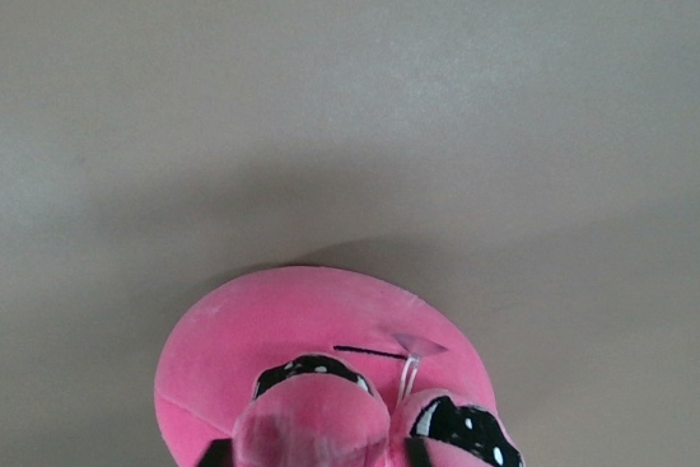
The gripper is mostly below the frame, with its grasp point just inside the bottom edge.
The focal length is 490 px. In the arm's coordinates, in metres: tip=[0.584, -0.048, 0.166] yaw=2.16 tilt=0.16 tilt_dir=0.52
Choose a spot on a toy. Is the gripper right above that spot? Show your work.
Toy: at (315, 365)
Spot straight below the gripper: (318, 461)
Offset right in the image ≈ -0.002 m
Offset up in the image ≈ 0.023 m
Image right, in the arm's axes = (cos(yaw), sin(yaw)) = (cos(2.16), sin(2.16)) = (-0.556, 0.831)
Image up, in the arm's axes = (-sin(yaw), cos(yaw)) = (-0.831, -0.556)
Move = offset right * image right + offset up * image up = -0.002 * (-0.556, 0.831) + 0.023 * (-0.831, -0.556) = (-0.018, -0.014) m
New position = tip + move = (0.584, -0.048) + (-0.018, -0.014) = (0.566, -0.062) m
Length of the move = sqrt((-0.018)^2 + (-0.014)^2) = 0.023 m
Lined up (within 0.02 m)? 0.023 >= 0.02, so no
